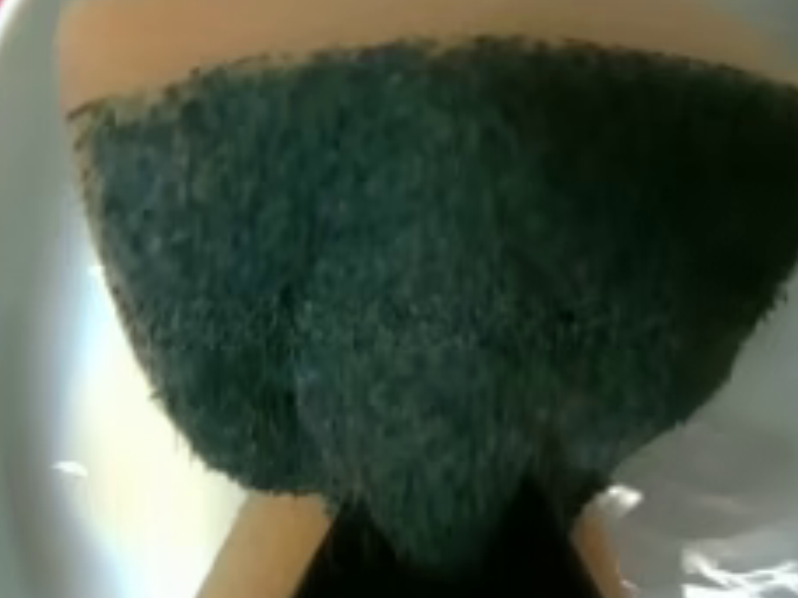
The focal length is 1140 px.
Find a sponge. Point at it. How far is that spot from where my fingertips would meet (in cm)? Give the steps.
Where the fingertips would meet: pixel (443, 544), depth ≈ 9.5 cm
Sponge: pixel (456, 180), depth ≈ 7.6 cm
Ahead = object depth - fingertip depth = 7.6 - 9.5 = -1.9 cm
Right of the fingertips ≈ 0.1 cm
Down from the fingertips ≈ -3.1 cm
Distance = sqrt(ahead^2 + right^2 + down^2) = sqrt((-1.9)^2 + 0.1^2 + (-3.1)^2) = 3.6 cm
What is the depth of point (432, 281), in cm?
7.8
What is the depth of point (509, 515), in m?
0.083
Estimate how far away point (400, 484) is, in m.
0.080
